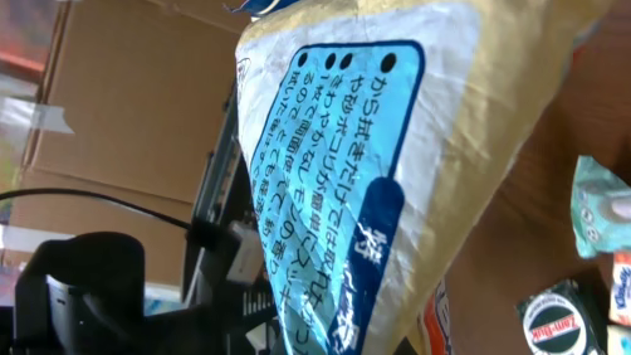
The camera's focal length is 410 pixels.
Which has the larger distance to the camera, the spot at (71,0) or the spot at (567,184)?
The spot at (71,0).
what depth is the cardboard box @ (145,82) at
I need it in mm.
835 millimeters.
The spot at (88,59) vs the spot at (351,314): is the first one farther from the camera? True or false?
True.
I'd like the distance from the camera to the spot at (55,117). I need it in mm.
824 millimeters.
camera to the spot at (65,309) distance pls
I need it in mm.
254 millimeters.
